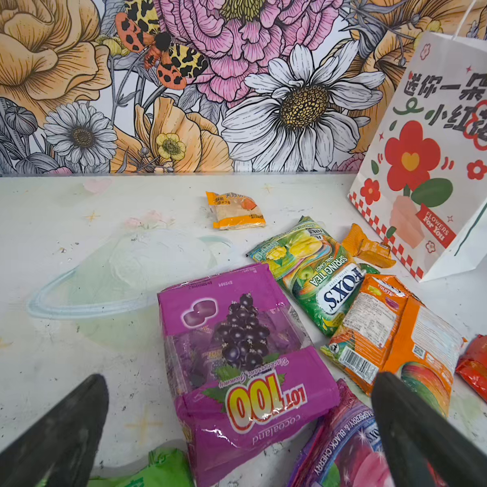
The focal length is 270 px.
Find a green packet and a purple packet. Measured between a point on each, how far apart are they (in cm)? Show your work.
Green packet: at (313, 266), depth ≈ 37.6 cm
Purple packet: at (250, 381), depth ≈ 22.6 cm
Difference across the image ≈ 11.6 cm
Depth difference = 37.6 − 22.6 = 15.0 cm
Distance = √(difference across the image² + depth difference²) = √(11.6² + 15.0²) = 19.0 cm
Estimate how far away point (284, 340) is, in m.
0.26
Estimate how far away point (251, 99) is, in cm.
54.4
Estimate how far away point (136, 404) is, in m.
0.27
